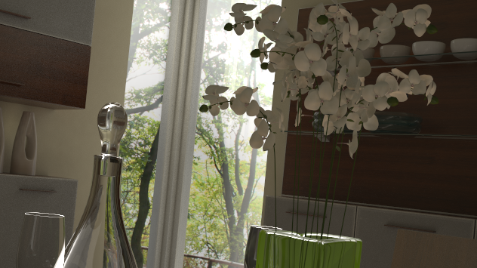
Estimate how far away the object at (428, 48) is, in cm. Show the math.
Endpoints: (412, 48), (445, 46)
Actual span ≈ 17.6 cm
Span in pixels = sqrt((445 - 412)^2 + (48 - 46)^2) = 33 px
Focal length ≈ 670 px
Depth = focal length * actual span / span in pixels = 670 * 17.6 / 33 = 357.3 cm
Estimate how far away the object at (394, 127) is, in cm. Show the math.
Endpoints: (378, 125), (420, 126)
Actual span ≈ 22.7 cm
Span in pixels = sqrt((420 - 378)^2 + (126 - 125)^2) = 42 px
Depth = focal length * actual span / span in pixels = 670 * 22.7 / 42 = 362.1 cm
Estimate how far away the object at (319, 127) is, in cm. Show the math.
Endpoints: (312, 125), (361, 127)
Actual span ≈ 28.6 cm
Span in pixels = sqrt((361 - 312)^2 + (127 - 125)^2) = 49 px
Depth = focal length * actual span / span in pixels = 670 * 28.6 / 49 = 391.1 cm
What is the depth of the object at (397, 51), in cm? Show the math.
Endpoints: (380, 51), (411, 49)
Actual span ≈ 17.2 cm
Span in pixels = sqrt((411 - 380)^2 + (51 - 49)^2) = 31 px
Depth = focal length * actual span / span in pixels = 670 * 17.2 / 31 = 371.7 cm
